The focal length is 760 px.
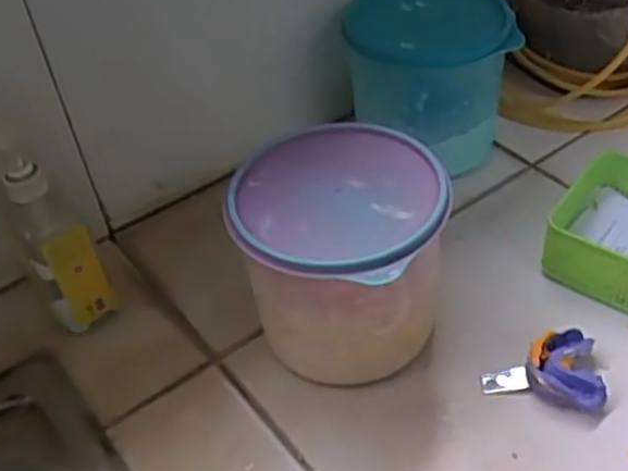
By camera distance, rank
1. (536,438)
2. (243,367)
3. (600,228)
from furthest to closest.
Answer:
(600,228), (243,367), (536,438)

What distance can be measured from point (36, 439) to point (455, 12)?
544 mm

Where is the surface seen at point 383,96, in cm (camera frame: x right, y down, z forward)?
(6.9, -13.7, 74.5)

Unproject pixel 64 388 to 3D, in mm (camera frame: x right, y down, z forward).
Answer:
(-213, 132, 656)

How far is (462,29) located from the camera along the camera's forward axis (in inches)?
28.49

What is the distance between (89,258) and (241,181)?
0.514 ft

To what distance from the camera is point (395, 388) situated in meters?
0.619

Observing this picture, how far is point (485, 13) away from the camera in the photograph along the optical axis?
73.6 cm

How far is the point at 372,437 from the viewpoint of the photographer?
589 mm

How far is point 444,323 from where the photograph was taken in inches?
25.63

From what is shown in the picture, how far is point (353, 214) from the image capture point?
0.556 metres

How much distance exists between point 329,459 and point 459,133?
35.6 cm

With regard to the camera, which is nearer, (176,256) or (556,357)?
(556,357)

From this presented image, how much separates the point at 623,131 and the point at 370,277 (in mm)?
468

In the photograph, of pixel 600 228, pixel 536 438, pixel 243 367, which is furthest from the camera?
pixel 600 228

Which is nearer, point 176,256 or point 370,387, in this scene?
point 370,387

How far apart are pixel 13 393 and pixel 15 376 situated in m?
0.016

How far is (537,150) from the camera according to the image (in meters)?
0.827

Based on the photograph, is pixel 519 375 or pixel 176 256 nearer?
pixel 519 375

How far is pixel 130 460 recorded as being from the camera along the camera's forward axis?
23.41 inches

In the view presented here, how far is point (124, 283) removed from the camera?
0.723 metres

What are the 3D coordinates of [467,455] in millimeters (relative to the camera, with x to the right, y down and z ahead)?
(117, 168, 573)

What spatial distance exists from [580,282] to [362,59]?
29.2 cm
